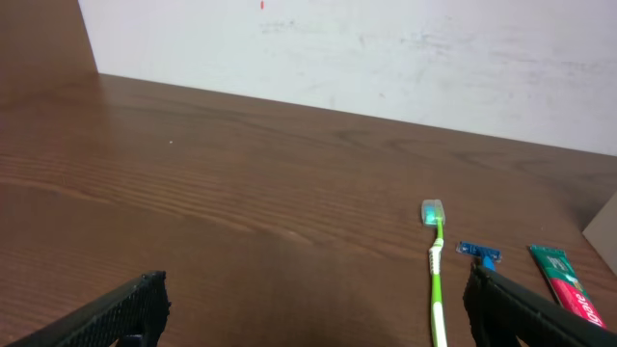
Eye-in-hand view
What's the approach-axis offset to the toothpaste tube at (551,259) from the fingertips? Approx. 17.5 cm.
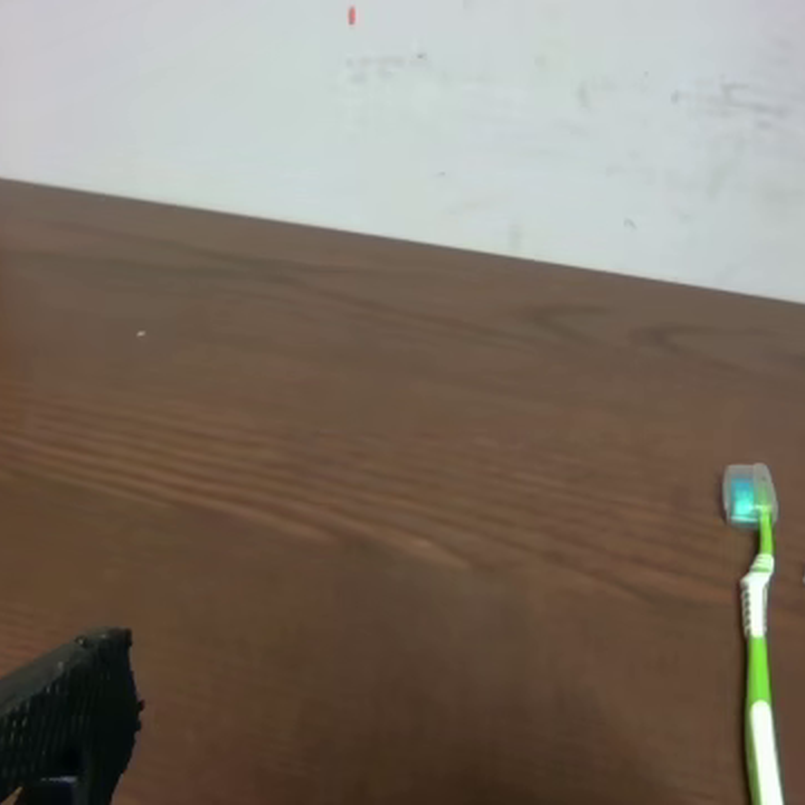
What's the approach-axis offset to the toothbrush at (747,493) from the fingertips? Approx. 23.3 cm.
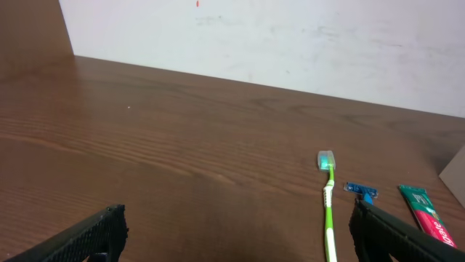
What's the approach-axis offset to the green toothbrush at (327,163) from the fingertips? Approx. 22.8 cm.
